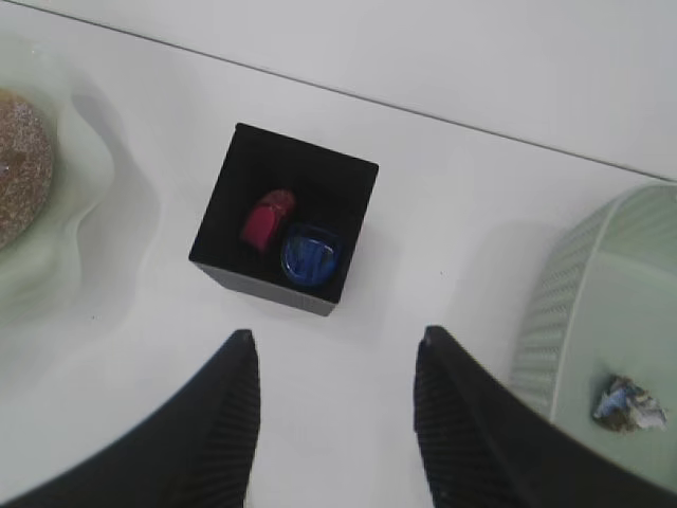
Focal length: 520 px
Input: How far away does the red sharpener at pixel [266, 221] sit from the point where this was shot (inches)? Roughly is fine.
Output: 11 inches
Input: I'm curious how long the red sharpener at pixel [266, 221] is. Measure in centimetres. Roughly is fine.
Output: 4 centimetres
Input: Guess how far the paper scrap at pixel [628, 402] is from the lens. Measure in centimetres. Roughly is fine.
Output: 31 centimetres
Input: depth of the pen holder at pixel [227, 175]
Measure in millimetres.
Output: 243 millimetres
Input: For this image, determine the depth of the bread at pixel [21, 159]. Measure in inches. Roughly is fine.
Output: 12 inches
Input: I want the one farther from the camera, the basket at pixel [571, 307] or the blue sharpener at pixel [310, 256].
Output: the blue sharpener
